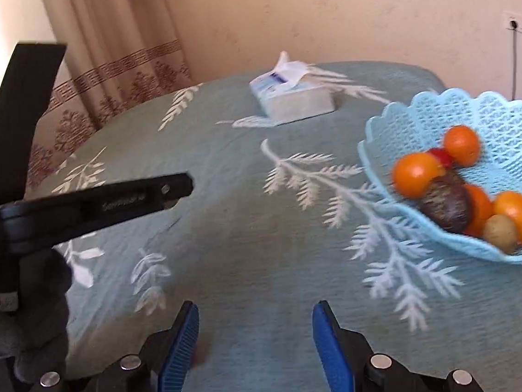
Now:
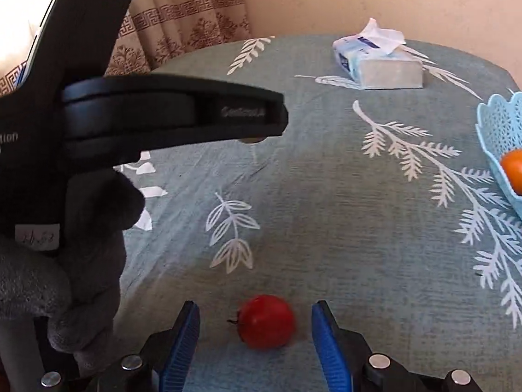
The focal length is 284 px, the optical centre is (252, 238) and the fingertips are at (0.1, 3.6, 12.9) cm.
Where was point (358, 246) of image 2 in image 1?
[250, 279]
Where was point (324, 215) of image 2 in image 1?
[224, 255]
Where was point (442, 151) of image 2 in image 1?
[343, 172]
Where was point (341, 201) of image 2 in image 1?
[239, 240]
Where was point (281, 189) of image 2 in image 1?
[190, 237]
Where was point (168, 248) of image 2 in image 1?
[104, 300]
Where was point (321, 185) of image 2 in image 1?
[224, 228]
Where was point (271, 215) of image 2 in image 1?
[181, 262]
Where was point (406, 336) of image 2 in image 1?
[291, 354]
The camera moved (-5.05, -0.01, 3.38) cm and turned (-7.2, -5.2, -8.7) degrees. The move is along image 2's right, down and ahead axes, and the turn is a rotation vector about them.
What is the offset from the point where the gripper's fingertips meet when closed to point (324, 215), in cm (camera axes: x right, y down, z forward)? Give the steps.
In image 1: (224, 255)
Lens distortion: small
With the camera's turn undone = (224, 255) rotated by (7.2, 5.2, 8.7) degrees = (250, 217)
Shift in x = 250 - 324 = -74 px
Pixels from centre = 250 - 252 = -2 px
Depth = (focal length × move right - pixels from centre × move ahead) / shift = (284 × (-5.05) - (-2) × 3.38) / (-74) = (-1434.2 - (-6.76)) / (-74) = -1427.44 / (-74) = 19.3 cm
Right of the camera = (x - centre x) × depth / focal length = (324 - 252) × 19.3 / 284 = 4.9 cm
Down from the camera = (y - centre y) × depth / focal length = (215 - 238) × 19.3 / 284 = -1.6 cm
Offset = (right, down, depth) - fingertips = (4.9, -1.6, 19.3) - (0.1, 3.6, 12.9) = (4.8, -5.2, 6.4) cm
Would the fingertips close on that exact spot? no
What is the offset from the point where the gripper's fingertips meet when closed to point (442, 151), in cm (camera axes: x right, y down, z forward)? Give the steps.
In image 1: (343, 172)
Lens distortion: too large to triangulate
Depth ≈ 20.5 cm
Right of the camera ≈ 17.1 cm
Down from the camera ≈ -7.8 cm
Offset = (right, down, depth) - fingertips = (17.1, -7.8, 20.5) - (0.1, 3.6, 12.9) = (17.0, -11.4, 7.6) cm
Would the fingertips close on that exact spot? no
